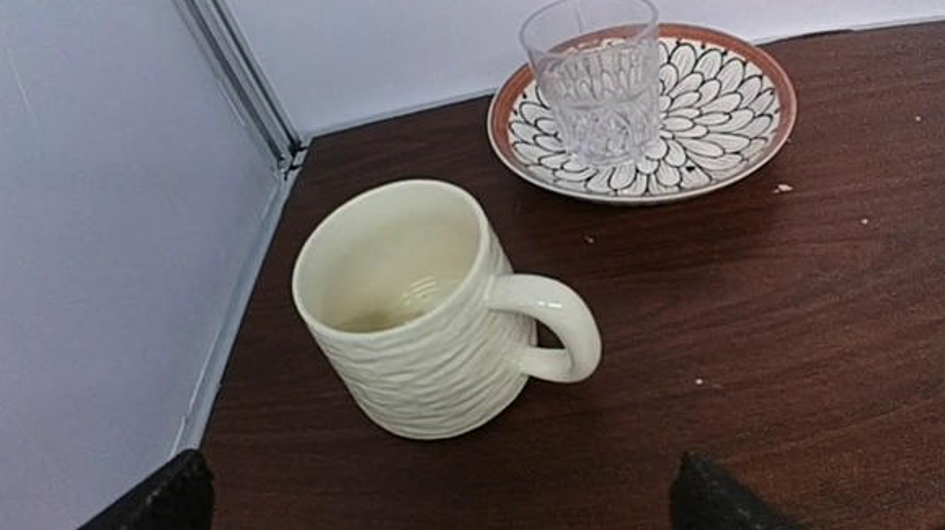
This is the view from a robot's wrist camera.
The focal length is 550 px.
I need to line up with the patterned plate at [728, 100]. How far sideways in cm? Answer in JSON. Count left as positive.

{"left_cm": -19.9}

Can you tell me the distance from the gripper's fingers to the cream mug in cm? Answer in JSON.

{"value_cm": 11.2}

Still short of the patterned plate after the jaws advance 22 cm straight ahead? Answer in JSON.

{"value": true}

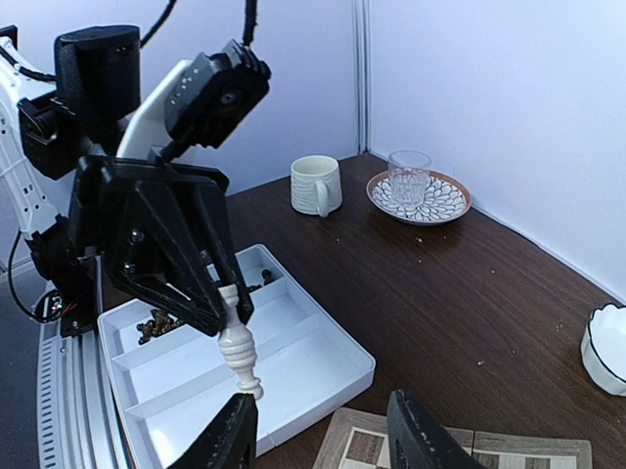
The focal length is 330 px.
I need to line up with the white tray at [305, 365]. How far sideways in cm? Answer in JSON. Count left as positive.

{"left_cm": 1.6}

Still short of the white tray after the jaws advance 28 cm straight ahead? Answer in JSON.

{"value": false}

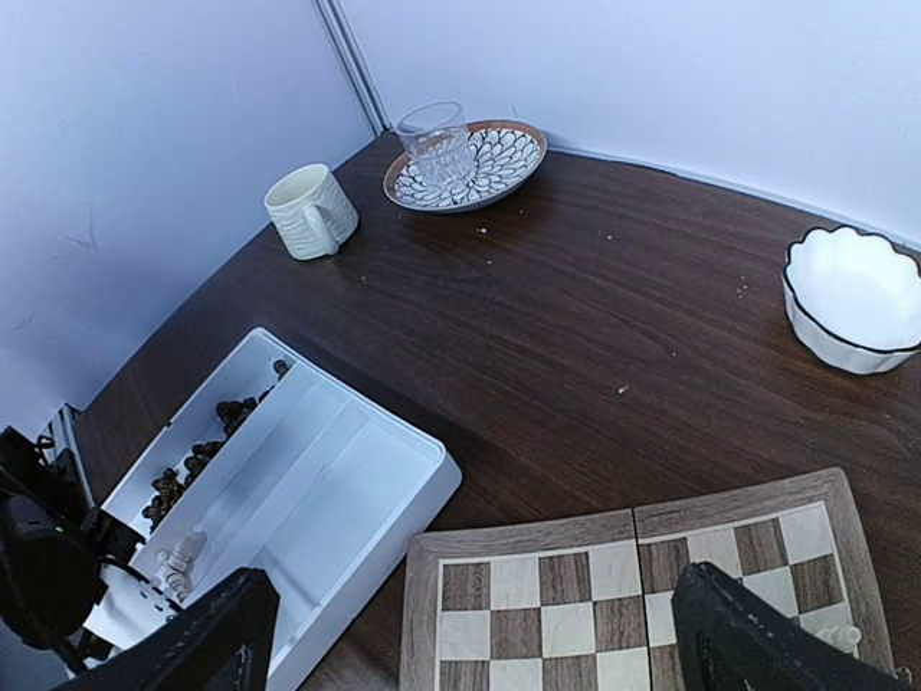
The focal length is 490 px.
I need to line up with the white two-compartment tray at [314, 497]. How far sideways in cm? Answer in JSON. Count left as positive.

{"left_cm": 12.4}

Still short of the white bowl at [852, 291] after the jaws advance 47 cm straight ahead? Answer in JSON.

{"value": false}

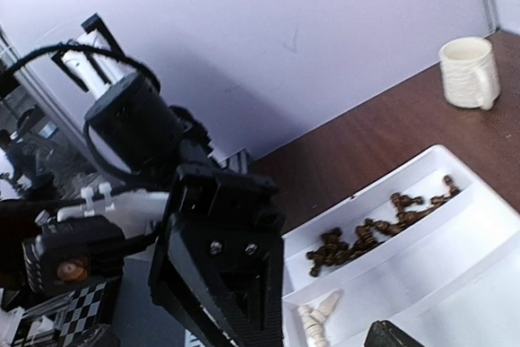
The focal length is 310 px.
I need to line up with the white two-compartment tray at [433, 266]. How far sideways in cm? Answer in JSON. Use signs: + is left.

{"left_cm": -20.7}

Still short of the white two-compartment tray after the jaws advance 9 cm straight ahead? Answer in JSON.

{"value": true}

